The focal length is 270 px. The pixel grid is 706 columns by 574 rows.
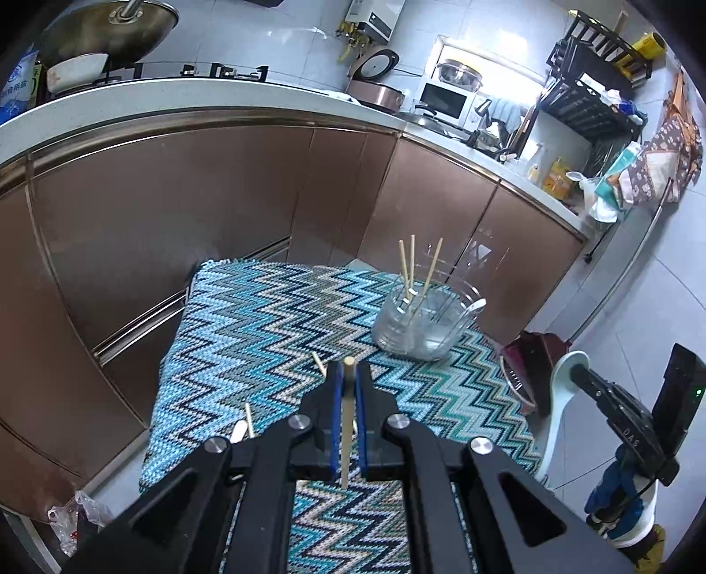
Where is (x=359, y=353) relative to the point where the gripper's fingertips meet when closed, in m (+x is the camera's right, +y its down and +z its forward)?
(0.016, 0.055, 0.297)

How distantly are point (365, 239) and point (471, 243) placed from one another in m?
0.507

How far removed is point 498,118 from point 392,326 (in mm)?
1278

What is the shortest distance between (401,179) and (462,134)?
2.034ft

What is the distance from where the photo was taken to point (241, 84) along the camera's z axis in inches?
11.80

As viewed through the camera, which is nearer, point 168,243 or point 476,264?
point 168,243

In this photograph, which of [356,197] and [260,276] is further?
[356,197]

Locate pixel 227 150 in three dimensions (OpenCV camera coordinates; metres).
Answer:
(-0.205, -0.248, 0.376)

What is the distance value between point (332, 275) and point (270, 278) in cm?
12.6

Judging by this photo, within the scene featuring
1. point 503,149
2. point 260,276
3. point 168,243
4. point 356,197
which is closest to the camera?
point 168,243

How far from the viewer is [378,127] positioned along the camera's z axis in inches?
31.10

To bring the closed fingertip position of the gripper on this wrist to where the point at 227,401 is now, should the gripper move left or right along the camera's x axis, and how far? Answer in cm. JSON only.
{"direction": "left", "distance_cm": 15.8}

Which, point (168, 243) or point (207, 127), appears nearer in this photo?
point (207, 127)

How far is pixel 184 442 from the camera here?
0.801ft

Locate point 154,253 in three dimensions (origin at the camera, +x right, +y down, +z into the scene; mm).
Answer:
(-318, -72, 356)

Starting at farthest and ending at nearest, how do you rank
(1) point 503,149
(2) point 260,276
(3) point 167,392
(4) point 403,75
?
(4) point 403,75 > (1) point 503,149 > (2) point 260,276 > (3) point 167,392

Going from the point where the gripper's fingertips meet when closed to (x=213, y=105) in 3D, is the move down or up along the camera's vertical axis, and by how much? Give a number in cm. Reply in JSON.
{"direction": "up", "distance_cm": 31.7}

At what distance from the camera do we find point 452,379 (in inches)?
17.27

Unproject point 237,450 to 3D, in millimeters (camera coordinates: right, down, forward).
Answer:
(-31, 42, 61)

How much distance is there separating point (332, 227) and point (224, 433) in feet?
2.573

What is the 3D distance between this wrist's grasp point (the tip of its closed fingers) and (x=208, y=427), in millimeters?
254

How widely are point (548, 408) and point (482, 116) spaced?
1.284 metres

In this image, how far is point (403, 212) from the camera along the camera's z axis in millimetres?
1149

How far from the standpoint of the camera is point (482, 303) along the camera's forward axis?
39.0 cm

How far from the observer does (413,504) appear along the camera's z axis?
1.75 inches

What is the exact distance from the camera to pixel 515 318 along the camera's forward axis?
1111 mm

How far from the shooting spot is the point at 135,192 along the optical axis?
26.6cm
